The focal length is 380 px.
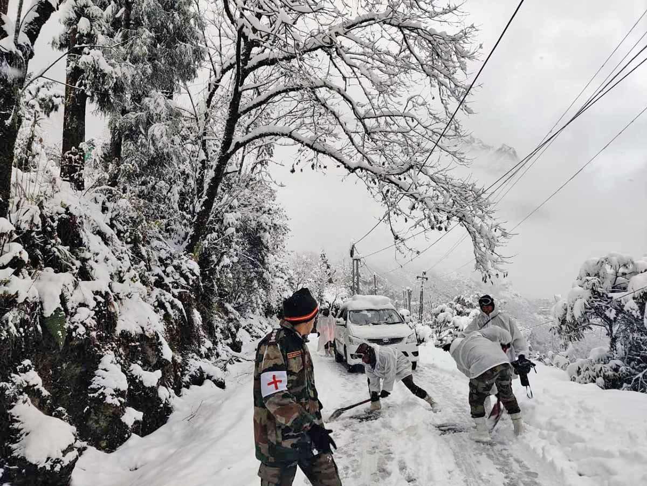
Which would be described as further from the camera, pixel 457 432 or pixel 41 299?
pixel 457 432

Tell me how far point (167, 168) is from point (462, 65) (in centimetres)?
829

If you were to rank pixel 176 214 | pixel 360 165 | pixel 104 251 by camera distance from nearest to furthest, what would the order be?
1. pixel 104 251
2. pixel 360 165
3. pixel 176 214

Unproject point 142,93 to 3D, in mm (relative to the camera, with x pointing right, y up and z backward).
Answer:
(-5138, 4222, -10648)

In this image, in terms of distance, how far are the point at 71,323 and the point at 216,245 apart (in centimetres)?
858

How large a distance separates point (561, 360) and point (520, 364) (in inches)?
291

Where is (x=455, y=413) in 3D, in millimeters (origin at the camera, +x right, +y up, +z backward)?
(2108, -2720, -6012)

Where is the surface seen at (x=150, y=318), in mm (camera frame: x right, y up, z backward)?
(-2846, -1247, -6191)

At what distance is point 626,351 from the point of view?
877cm

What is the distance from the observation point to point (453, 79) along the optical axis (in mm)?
6926

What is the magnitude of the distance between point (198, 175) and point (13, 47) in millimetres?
6440

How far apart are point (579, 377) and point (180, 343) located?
30.5 ft

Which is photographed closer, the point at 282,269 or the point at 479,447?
the point at 479,447

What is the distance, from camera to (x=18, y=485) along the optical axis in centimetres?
346

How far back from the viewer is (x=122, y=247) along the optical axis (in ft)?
21.2

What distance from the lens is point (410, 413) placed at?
6.09 meters

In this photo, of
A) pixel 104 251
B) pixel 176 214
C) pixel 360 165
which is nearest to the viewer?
pixel 104 251

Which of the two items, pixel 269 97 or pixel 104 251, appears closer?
pixel 104 251

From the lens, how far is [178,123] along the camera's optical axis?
35.1ft

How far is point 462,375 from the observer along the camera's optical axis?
8.98 metres

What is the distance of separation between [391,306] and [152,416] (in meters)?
7.61

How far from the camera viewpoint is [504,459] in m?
4.31

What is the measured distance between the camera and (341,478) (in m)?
4.02
